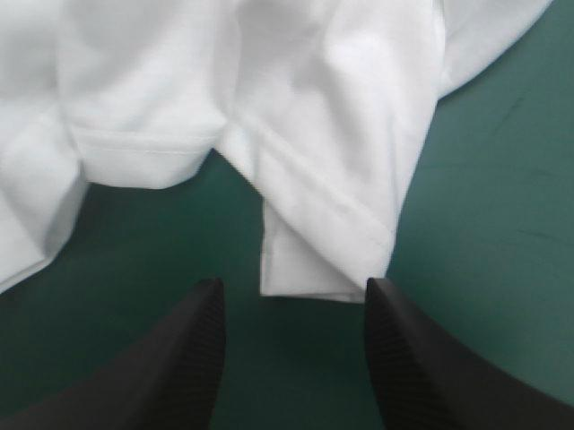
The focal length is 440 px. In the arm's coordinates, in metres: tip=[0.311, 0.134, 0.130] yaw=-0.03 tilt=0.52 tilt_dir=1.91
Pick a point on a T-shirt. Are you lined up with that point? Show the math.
T-shirt: pixel (306, 260)
Spot straight below the gripper: (312, 295)
Offset right in the picture ≈ -0.003 m
Offset up in the picture ≈ 0.013 m
Picture right, in the arm's axes = (cos(yaw), sin(yaw)) = (cos(-0.03), sin(-0.03)) = (1.000, -0.030)
Picture up, in the arm's axes = (-sin(yaw), cos(yaw)) = (0.030, 1.000)
Move = offset right × picture right + offset up × picture up = -0.003 × (1.000, -0.030) + 0.013 × (0.030, 1.000) = (-0.003, 0.013) m
Target = tip + move = (0.311, 0.134) + (-0.003, 0.013) = (0.308, 0.147) m
Length of the move = √((-0.003)² + 0.013²) = 0.013 m
Lined up (within 0.02 m)? 0.013 < 0.02, so yes
